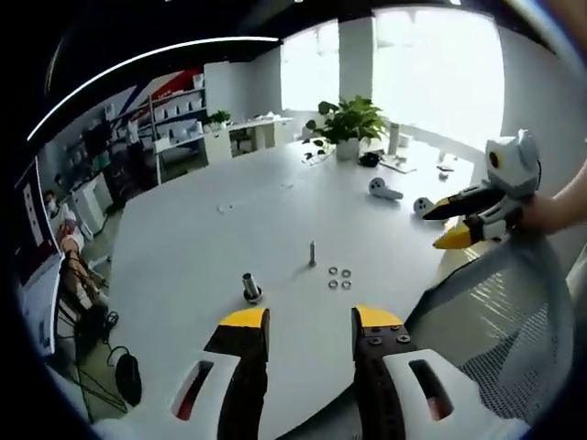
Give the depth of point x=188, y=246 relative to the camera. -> 44.4 centimeters
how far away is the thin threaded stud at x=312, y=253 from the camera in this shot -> 38.1 centimeters
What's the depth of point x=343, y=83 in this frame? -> 225.3 centimeters
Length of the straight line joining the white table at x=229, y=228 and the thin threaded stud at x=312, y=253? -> 26.0 centimeters
